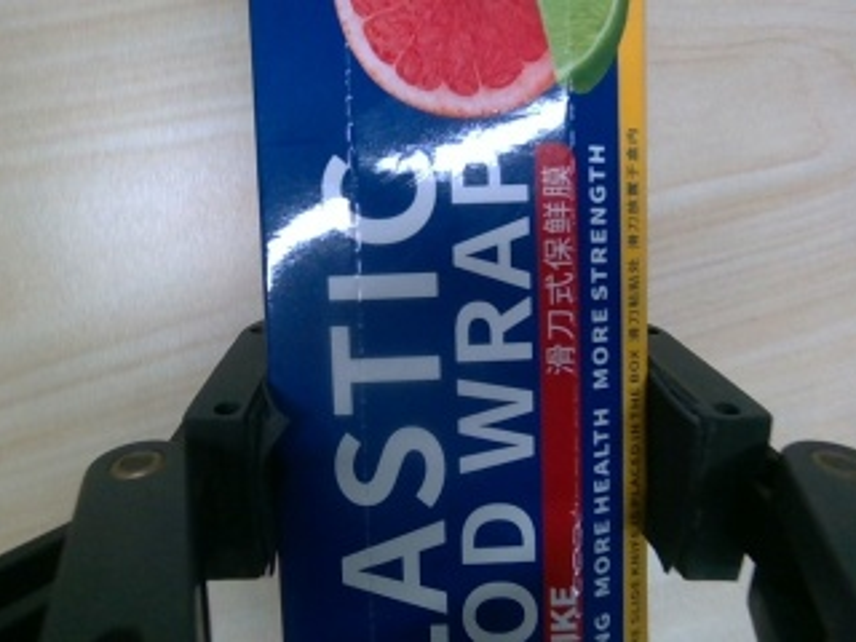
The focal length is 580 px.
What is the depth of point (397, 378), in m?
0.078
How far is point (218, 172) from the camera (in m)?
0.121
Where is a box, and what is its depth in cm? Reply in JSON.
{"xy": [450, 127], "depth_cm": 7.7}
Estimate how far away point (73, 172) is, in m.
0.117
